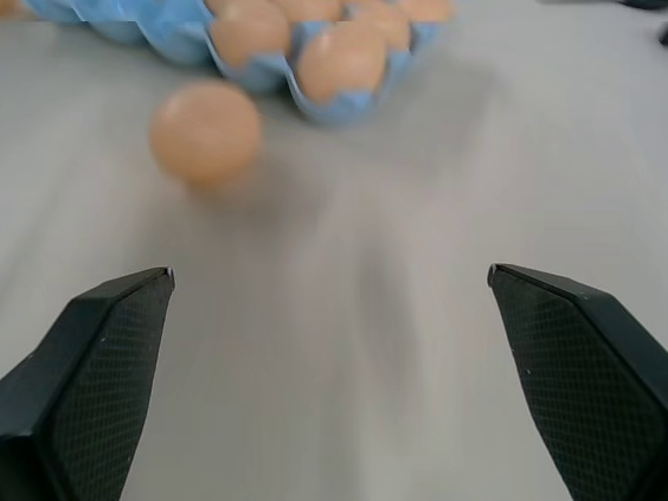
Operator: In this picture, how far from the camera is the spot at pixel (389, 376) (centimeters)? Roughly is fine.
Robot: 15
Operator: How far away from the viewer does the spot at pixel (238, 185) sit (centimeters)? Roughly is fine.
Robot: 21
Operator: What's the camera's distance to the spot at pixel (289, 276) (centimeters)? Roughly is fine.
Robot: 18
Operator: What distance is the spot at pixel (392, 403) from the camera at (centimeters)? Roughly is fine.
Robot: 15
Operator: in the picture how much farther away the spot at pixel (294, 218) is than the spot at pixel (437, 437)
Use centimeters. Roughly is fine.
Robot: 6
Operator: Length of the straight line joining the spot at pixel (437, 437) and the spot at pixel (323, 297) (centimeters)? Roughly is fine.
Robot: 6
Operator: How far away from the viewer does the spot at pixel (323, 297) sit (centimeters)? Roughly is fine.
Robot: 17
